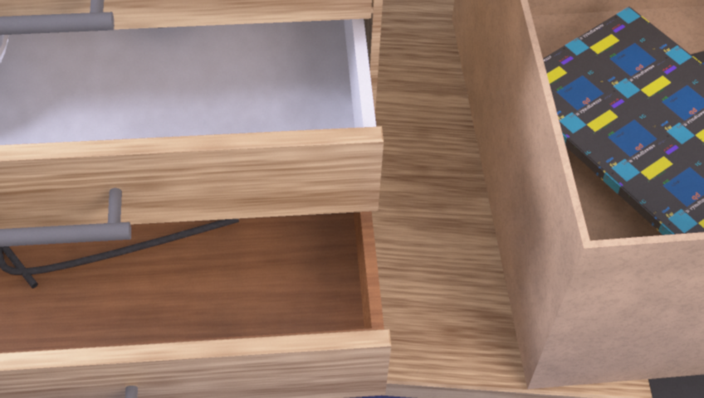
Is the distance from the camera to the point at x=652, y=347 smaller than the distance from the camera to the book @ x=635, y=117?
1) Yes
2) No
1)

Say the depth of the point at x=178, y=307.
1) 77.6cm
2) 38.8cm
1)

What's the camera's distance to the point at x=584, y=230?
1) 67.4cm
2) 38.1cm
1)

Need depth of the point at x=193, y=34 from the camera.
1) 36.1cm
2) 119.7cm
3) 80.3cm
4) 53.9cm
3)

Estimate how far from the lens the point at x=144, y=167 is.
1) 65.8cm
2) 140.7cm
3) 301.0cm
1)

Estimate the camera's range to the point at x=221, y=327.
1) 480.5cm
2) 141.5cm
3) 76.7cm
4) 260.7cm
3)

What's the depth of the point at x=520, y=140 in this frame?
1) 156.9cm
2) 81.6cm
2)

